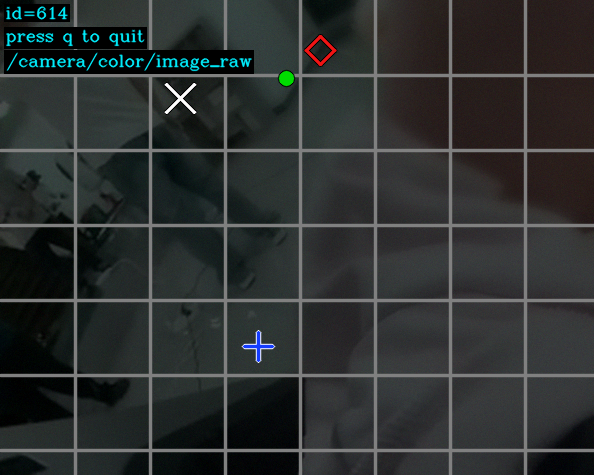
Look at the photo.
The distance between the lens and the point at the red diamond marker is 5.57 m.
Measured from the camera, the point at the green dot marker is 4.28 m away.
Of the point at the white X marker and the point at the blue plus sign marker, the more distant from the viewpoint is the point at the white X marker.
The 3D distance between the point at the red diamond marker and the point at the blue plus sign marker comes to 5.62 m.
